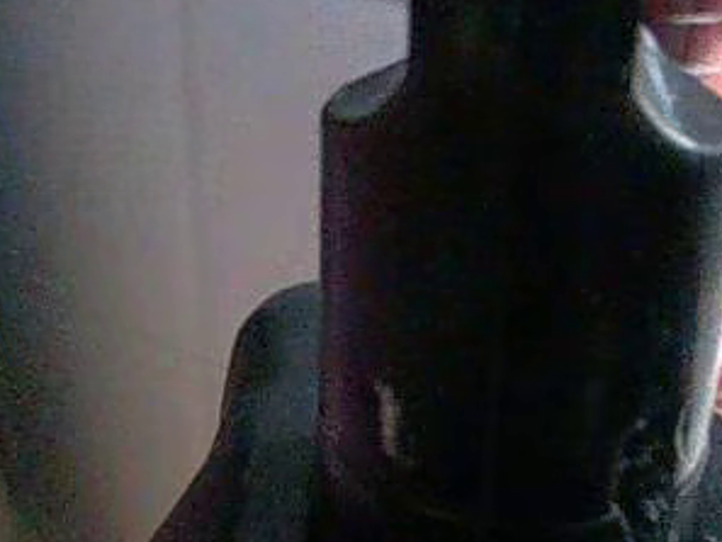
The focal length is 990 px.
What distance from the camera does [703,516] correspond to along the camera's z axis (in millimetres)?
62

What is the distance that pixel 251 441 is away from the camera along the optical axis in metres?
0.068

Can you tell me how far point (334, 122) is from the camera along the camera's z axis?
0.194 ft

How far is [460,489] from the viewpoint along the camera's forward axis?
0.180 feet

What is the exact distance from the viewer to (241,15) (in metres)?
0.464

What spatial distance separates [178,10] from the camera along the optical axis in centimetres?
48.4

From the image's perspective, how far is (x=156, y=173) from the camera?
0.542 meters
